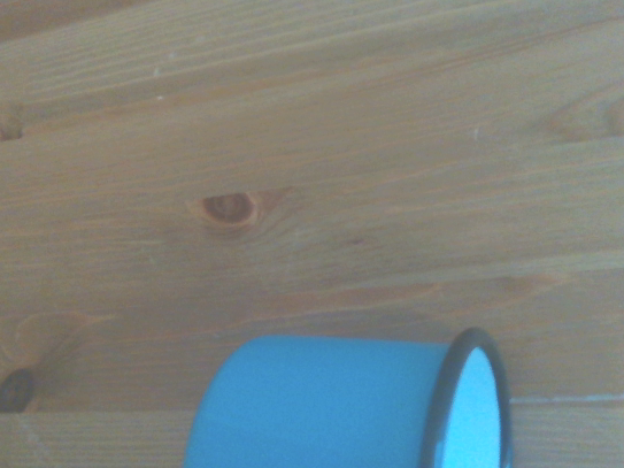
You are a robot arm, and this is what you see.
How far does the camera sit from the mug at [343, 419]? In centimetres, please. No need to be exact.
19 centimetres.
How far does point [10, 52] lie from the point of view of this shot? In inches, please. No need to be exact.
15 inches.
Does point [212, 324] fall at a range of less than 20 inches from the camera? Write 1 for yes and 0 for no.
1
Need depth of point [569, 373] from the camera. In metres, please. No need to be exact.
0.25 metres.
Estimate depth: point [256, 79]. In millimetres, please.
320 millimetres.
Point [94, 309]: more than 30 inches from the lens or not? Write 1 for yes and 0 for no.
0
